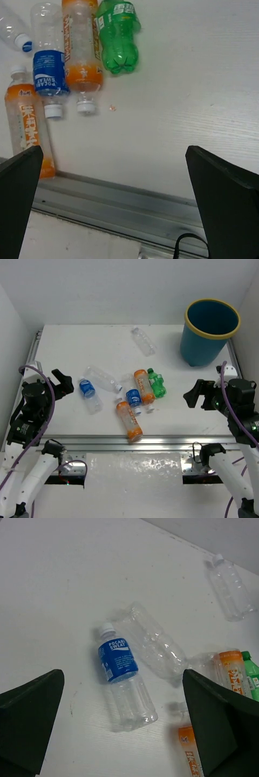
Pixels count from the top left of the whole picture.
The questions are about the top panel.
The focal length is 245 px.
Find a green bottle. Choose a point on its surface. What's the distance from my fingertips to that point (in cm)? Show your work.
Where the fingertips would meet: at (113, 151), depth ~ 14.9 cm
Green bottle: at (117, 27), depth ~ 38.2 cm
Ahead = object depth - fingertip depth = 38.2 - 14.9 = 23.3 cm
Right of the fingertips ~ 0.5 cm
Down from the fingertips ~ -15.7 cm
Total distance = sqrt(ahead**2 + right**2 + down**2) = sqrt(23.3**2 + 0.5**2 + (-15.7)**2) = 28.1 cm
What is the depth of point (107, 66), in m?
0.39
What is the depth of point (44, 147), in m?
0.42
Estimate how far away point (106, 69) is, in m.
0.44
